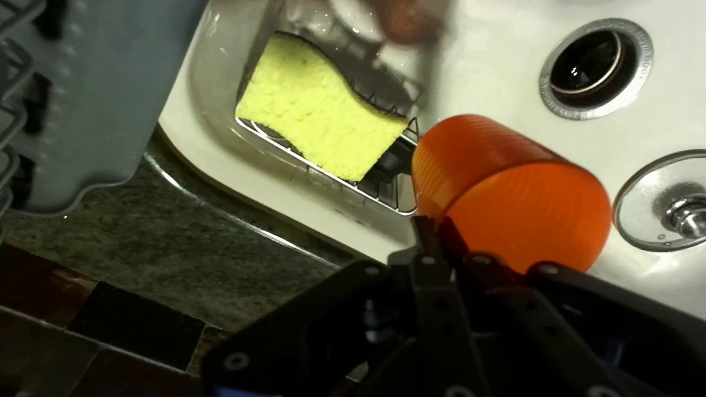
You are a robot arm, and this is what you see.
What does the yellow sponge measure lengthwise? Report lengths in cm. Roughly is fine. I'd put the yellow sponge at 11 cm.
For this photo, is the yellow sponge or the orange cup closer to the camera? It's the orange cup.
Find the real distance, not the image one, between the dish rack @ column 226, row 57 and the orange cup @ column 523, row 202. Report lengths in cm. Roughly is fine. ~26 cm
